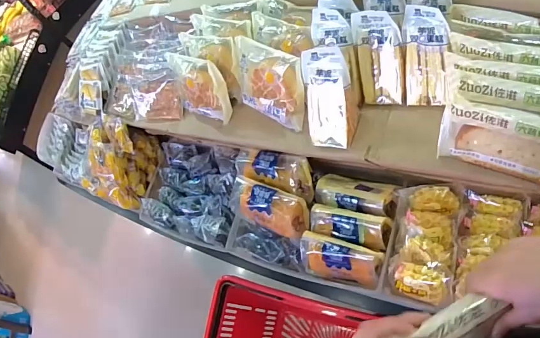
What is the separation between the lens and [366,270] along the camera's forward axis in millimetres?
605

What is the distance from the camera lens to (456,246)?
20.45 inches

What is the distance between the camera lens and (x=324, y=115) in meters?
0.555

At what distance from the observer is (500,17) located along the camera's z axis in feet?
1.435

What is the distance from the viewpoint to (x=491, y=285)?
282 mm

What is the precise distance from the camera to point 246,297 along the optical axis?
3.133 ft

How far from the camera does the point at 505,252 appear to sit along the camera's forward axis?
0.921 ft

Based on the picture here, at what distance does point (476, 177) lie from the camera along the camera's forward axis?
1.564 ft

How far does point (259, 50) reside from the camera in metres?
0.608
